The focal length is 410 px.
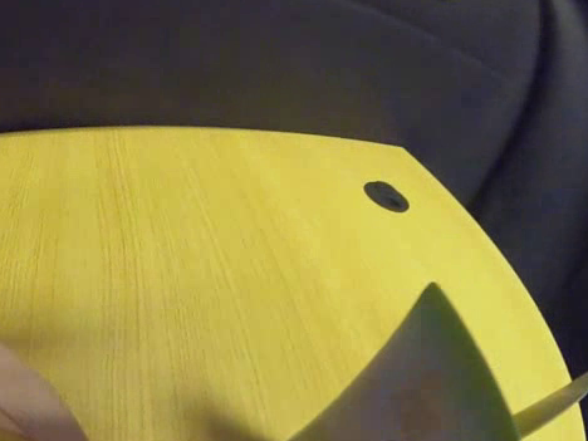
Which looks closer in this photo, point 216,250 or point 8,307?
point 8,307

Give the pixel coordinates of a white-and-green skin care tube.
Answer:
[400,430]

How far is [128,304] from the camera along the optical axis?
0.224m

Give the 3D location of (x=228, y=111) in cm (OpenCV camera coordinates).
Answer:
(-6.3, -13.7, 43.4)

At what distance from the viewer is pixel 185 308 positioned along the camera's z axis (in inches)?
9.48

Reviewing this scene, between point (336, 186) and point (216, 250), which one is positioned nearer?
point (216, 250)

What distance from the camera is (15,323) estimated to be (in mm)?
178

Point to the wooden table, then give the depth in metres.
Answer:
[176,241], 0.285 metres

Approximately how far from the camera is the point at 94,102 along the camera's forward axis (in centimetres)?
35.4

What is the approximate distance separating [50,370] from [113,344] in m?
0.040

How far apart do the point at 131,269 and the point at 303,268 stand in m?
0.136

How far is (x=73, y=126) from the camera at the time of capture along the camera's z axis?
14.15 inches

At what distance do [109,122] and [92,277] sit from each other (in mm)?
226

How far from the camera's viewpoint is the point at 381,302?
12.72 inches

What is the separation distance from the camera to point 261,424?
0.646ft

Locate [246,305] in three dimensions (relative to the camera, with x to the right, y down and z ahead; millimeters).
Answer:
(-31, 64, 264)

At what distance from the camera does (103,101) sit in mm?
358

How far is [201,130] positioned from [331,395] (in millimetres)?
325

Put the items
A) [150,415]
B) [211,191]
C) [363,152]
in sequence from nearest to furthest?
1. [150,415]
2. [211,191]
3. [363,152]
